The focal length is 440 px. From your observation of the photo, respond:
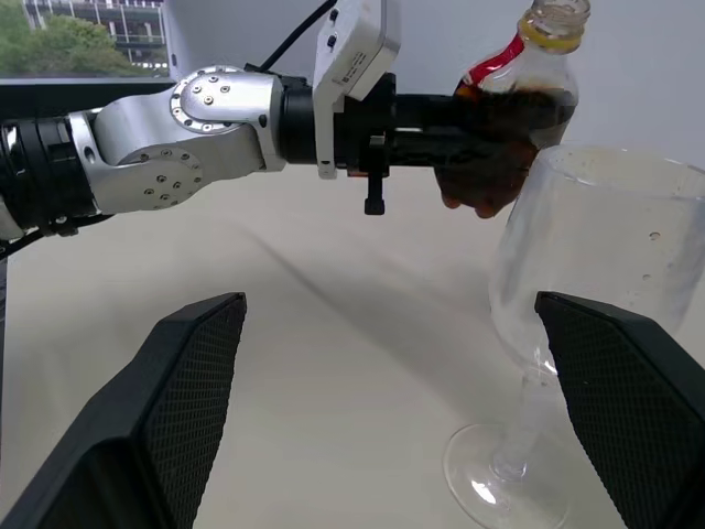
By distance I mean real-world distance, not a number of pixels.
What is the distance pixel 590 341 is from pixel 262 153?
8.30 inches

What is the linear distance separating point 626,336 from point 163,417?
0.074 meters

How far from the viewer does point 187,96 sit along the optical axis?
0.238 m

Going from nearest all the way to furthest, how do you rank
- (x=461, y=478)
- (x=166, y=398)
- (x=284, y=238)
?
(x=166, y=398)
(x=461, y=478)
(x=284, y=238)

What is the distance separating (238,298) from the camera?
9.8 centimetres

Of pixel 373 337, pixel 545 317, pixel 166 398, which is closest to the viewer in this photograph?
pixel 166 398

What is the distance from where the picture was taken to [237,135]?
0.785 feet

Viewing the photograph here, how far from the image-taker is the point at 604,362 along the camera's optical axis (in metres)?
0.078

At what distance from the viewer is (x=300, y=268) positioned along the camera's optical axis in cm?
37.3

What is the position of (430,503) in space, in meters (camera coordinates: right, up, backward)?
(0.040, -0.114, -0.208)

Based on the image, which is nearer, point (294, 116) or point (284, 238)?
point (294, 116)

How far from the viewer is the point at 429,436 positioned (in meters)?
0.236

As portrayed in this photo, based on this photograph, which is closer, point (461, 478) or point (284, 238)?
point (461, 478)

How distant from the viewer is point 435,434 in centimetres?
23.7

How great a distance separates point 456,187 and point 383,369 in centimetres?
12.3

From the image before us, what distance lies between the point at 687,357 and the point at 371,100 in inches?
7.76

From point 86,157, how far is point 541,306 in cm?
23.1

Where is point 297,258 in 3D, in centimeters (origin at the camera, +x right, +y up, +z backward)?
(-4.3, 0.6, -38.6)

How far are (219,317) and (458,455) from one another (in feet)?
0.615

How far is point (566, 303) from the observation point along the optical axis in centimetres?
9.2

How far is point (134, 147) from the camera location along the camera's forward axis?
226mm

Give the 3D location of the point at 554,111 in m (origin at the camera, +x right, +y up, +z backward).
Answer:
(0.109, 0.081, -0.227)
